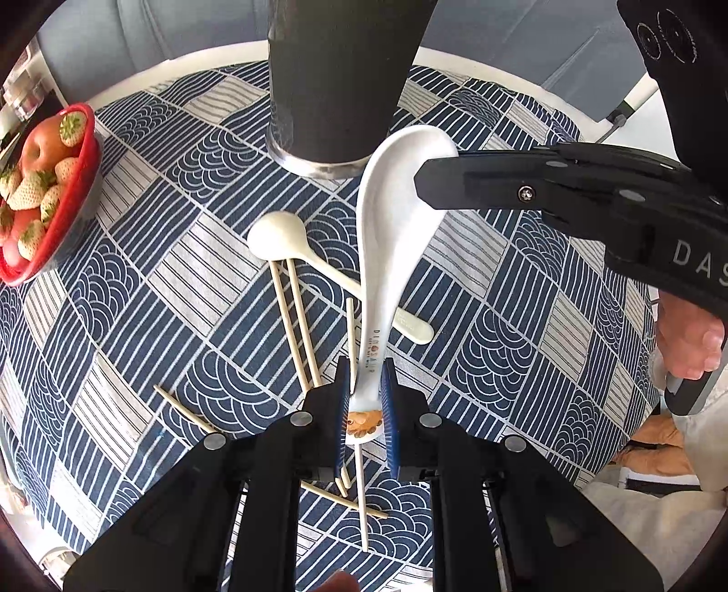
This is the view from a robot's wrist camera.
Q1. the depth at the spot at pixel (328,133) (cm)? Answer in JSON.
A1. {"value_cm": 17.8}

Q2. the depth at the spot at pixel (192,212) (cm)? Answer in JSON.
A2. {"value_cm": 19.0}

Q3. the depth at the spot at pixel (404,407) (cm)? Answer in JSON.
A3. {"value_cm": 8.8}

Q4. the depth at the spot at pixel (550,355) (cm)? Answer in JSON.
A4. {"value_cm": 21.6}

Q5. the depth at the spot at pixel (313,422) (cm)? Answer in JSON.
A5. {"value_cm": 7.9}

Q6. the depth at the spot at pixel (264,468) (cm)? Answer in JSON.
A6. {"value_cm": 5.7}

